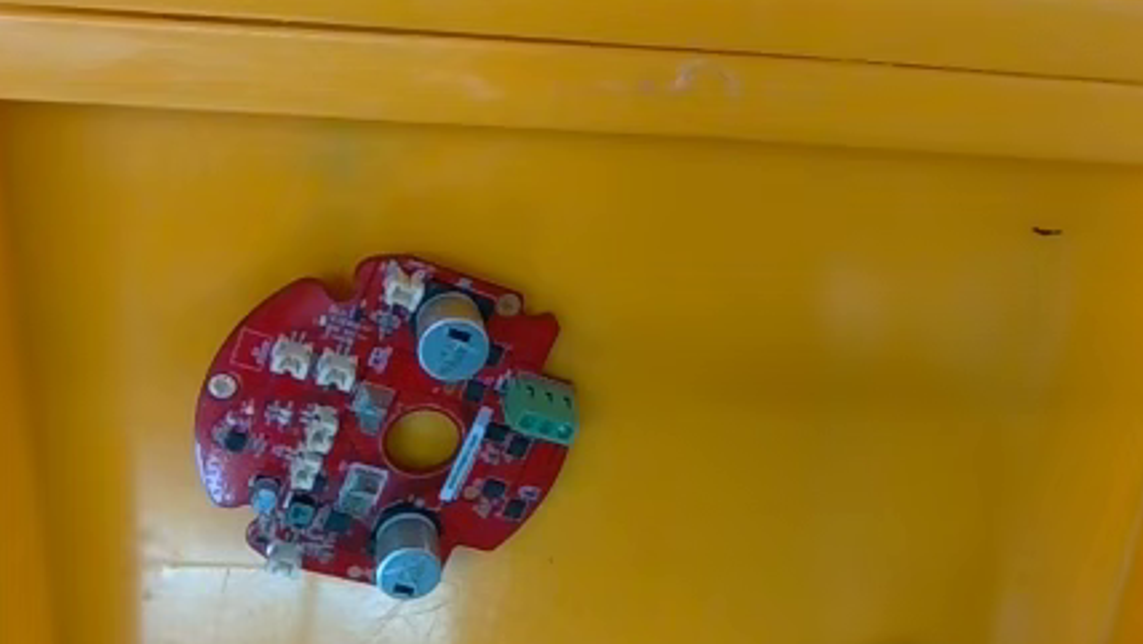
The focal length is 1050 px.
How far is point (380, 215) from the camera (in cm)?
25.1
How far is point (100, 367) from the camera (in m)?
0.260
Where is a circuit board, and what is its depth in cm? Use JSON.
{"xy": [300, 415], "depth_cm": 25.2}
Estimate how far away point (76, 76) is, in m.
0.175
